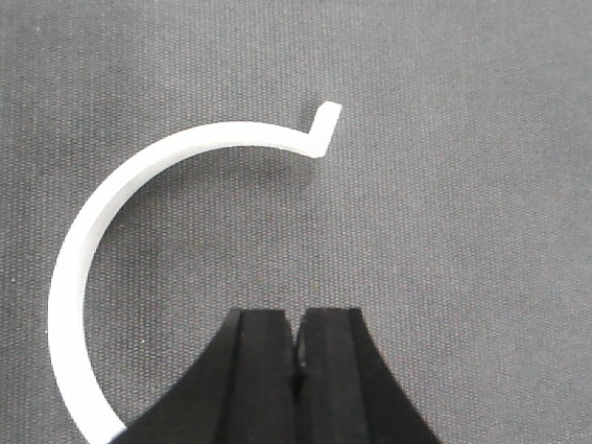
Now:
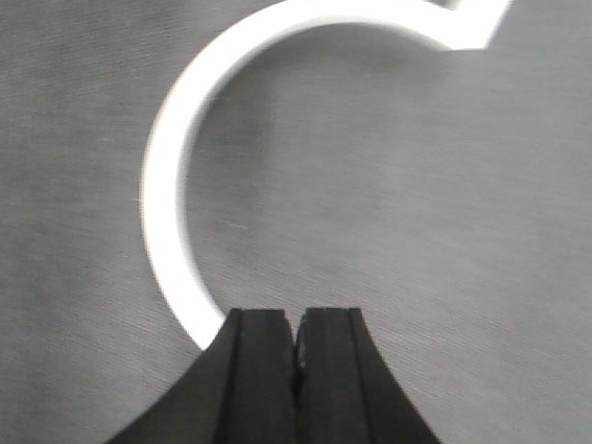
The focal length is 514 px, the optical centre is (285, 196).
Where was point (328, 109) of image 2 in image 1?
[213, 221]
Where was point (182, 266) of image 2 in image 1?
[85, 388]
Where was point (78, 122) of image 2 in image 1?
out of view
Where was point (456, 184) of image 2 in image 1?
[338, 271]
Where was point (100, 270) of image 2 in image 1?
[10, 406]
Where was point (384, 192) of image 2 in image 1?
[275, 288]
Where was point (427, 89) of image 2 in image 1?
[297, 193]
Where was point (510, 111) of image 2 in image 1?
[370, 201]
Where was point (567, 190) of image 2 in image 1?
[435, 262]
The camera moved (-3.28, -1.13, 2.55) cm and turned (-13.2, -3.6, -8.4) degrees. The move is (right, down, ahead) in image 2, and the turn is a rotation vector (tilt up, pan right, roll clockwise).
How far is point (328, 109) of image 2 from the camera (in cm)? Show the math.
In image 1: (213, 221)
Lens distortion: small
With the camera's turn undone = (213, 221) rotated by (13.2, 3.6, 8.4) degrees = (251, 94)
Parallax in x = 251 - 328 = -77 px
Pixels from centre = 251 - 285 = -34 px
Depth = (focal length · move right - pixels from centre · move ahead) / parallax = (514 · (-3.28) - (-34) · 2.55) / (-77) = (-1685.92 - (-86.7)) / (-77) = -1599.22 / (-77) = 20.8 cm
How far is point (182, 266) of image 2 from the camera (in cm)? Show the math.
In image 1: (85, 388)
Lens distortion: small
With the camera's turn undone = (85, 388) rotated by (13.2, 3.6, 8.4) degrees = (115, 233)
Parallax in x = 115 - 182 = -67 px
Pixels from centre = 115 - 285 = -170 px
Depth = (focal length · move right - pixels from centre · move ahead) / parallax = (514 · (-3.28) - (-170) · 2.55) / (-67) = (-1685.92 - (-433.5)) / (-67) = -1252.42 / (-67) = 18.7 cm
